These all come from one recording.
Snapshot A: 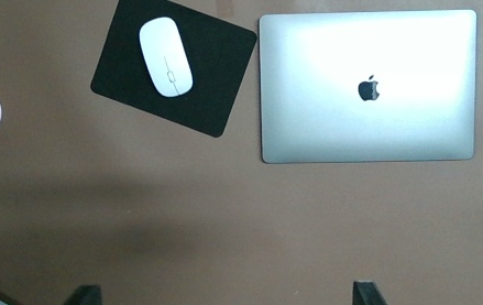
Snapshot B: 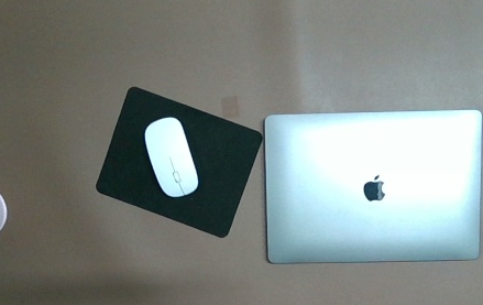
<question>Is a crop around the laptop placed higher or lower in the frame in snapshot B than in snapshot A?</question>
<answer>Lower.</answer>
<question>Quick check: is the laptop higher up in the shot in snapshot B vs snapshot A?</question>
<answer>No.</answer>
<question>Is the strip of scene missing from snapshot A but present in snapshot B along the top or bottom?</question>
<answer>Top.</answer>
